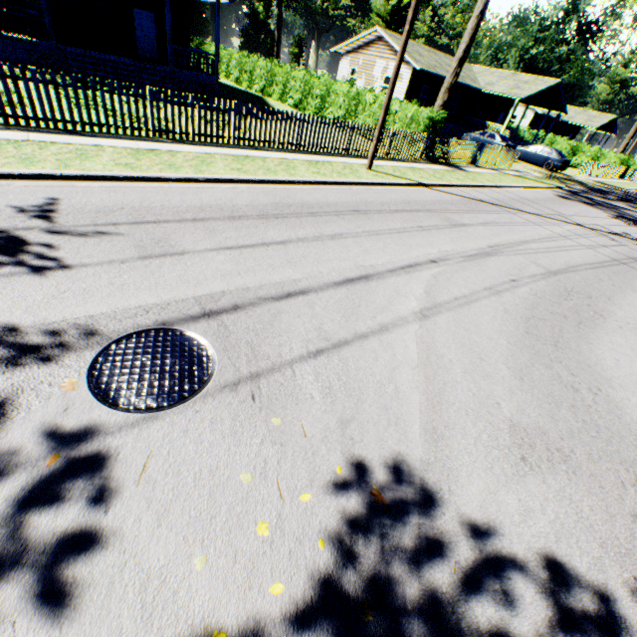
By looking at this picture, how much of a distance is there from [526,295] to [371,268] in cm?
325

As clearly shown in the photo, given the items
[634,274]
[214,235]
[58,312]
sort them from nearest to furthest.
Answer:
[58,312], [214,235], [634,274]

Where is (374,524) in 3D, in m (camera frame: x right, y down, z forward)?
(0.44, 1.60, 2.48)

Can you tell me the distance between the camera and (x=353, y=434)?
3068 millimetres

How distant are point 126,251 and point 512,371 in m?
5.74

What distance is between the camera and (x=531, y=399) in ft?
13.1

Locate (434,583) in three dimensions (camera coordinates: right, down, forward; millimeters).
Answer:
(821, 1877, 2254)

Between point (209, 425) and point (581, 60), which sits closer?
point (209, 425)

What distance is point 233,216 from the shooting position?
647cm

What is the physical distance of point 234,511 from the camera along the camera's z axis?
92.5 inches

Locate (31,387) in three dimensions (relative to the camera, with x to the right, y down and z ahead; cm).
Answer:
(-249, 60, 276)

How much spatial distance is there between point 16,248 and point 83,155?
13.4 feet

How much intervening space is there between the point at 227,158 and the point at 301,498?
943cm

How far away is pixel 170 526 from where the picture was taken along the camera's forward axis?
2.20 metres

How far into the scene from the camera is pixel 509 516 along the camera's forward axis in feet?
9.04

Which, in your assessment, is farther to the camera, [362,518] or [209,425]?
[209,425]

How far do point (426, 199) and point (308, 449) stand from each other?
10.3 metres

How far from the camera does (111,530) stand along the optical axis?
211cm

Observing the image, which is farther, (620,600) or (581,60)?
(581,60)

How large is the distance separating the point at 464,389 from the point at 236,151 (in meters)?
9.82

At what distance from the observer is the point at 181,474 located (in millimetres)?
2471

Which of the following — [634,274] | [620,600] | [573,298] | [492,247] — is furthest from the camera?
[634,274]

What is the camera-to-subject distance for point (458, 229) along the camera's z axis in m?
8.95
